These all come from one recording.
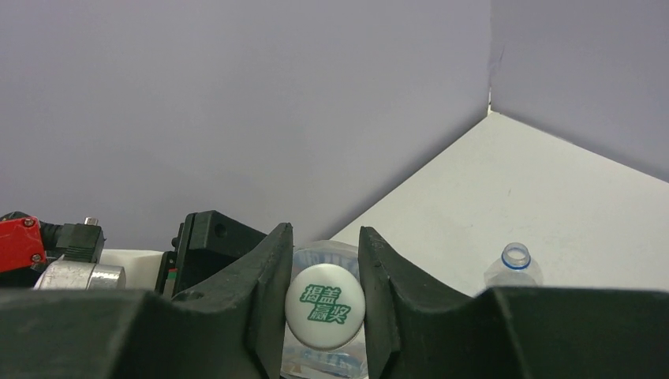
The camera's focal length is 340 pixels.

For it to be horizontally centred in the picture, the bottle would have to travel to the left.
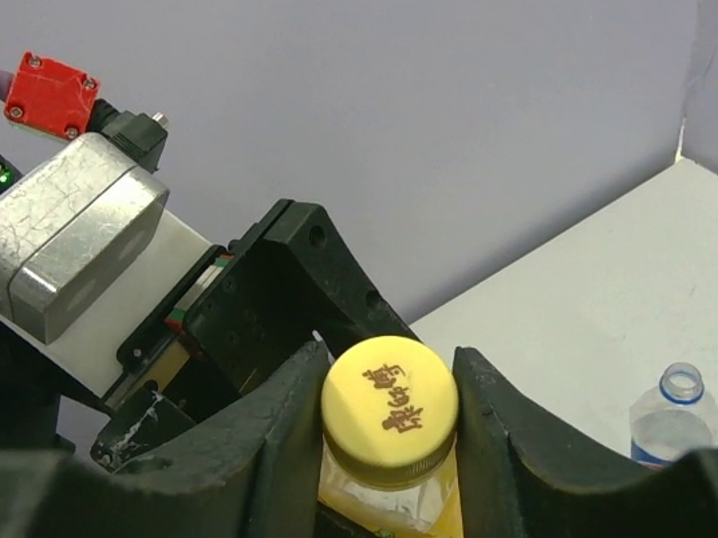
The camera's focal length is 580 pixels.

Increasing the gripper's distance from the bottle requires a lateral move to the left.
